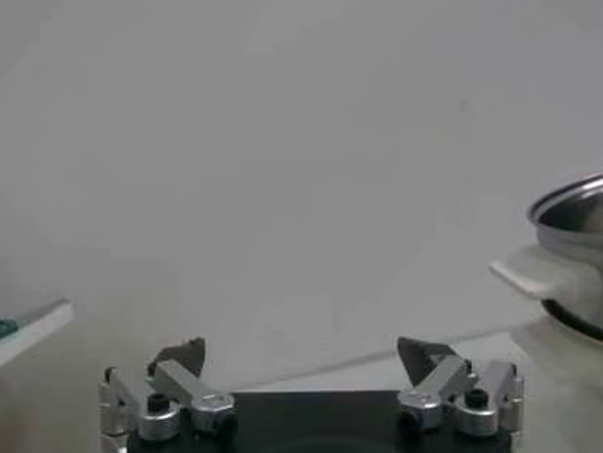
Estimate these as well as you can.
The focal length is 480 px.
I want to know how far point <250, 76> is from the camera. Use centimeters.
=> about 65.7cm
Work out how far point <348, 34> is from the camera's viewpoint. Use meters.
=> about 0.642m
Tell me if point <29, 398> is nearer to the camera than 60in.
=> yes
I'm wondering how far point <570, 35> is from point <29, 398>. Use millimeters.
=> about 956mm
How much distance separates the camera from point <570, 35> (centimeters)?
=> about 62.7cm
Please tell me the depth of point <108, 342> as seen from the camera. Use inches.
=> about 28.9in
